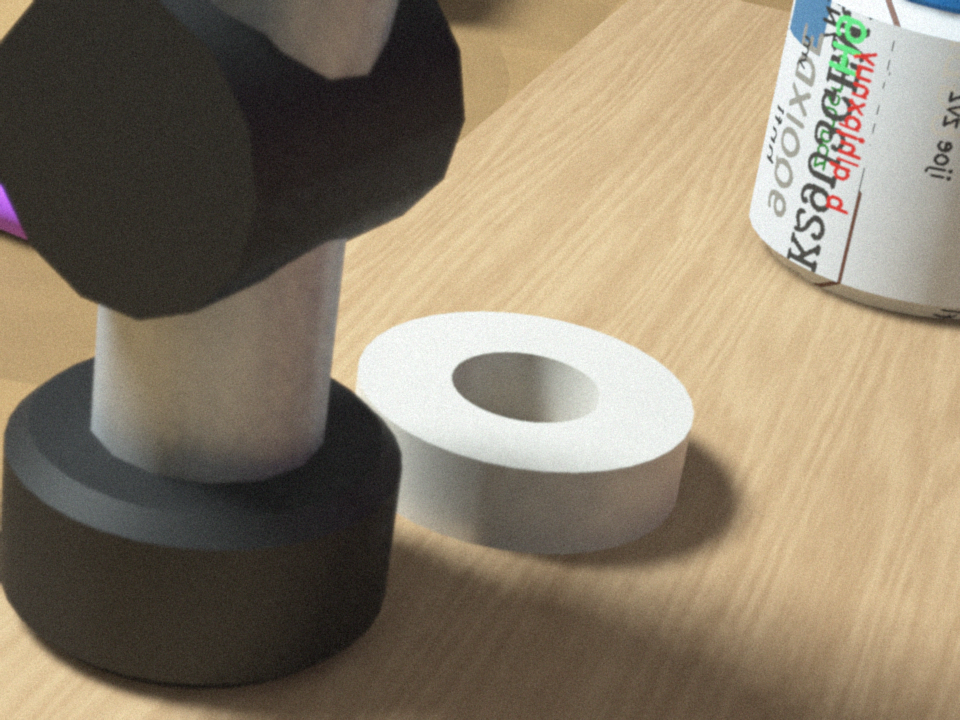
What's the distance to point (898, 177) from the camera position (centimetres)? 51.7 centimeters
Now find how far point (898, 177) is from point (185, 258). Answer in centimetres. 25.8 centimeters
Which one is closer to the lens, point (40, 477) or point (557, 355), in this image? point (40, 477)
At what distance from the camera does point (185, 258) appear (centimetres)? 31.1 centimeters
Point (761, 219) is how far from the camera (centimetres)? 55.6 centimeters
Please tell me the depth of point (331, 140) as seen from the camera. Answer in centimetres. 31.4 centimeters
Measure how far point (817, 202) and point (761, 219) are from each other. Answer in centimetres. 2.6 centimeters
